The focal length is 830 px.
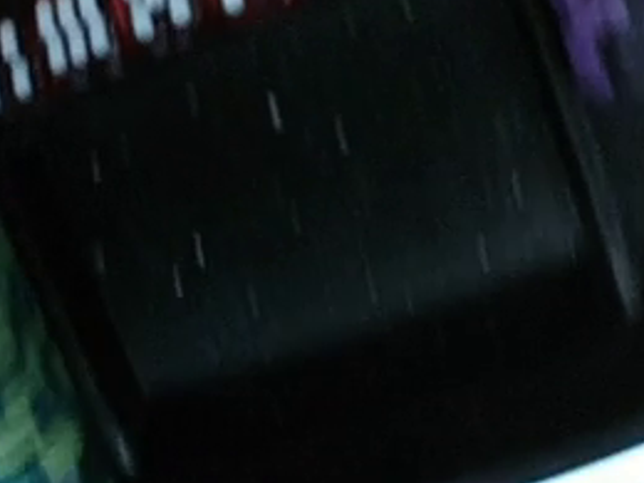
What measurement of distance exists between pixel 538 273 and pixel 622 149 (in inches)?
1.13

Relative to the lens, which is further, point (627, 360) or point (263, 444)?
point (263, 444)

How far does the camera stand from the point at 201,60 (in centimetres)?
14.9

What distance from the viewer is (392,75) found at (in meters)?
0.146

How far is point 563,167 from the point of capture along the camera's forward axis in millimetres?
146

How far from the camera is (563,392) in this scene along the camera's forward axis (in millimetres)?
138

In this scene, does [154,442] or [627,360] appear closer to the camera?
[627,360]

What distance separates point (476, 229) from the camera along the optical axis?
151mm

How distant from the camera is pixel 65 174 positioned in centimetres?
15.7

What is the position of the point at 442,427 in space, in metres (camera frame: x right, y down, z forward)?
(0.021, 0.033, 0.144)

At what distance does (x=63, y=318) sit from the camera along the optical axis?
0.149m

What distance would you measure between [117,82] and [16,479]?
7.2 centimetres

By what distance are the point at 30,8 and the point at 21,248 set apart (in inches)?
1.70

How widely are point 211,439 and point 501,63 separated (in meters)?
0.091

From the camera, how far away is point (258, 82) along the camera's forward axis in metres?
0.149

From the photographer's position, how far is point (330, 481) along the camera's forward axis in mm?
145

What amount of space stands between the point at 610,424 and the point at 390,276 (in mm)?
49

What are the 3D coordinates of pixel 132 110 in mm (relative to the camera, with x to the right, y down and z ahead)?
(-36, -24, 153)

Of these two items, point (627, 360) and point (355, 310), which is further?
point (355, 310)

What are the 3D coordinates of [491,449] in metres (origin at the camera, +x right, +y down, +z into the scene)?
(0.028, 0.036, 0.137)

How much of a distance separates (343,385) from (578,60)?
0.078 metres
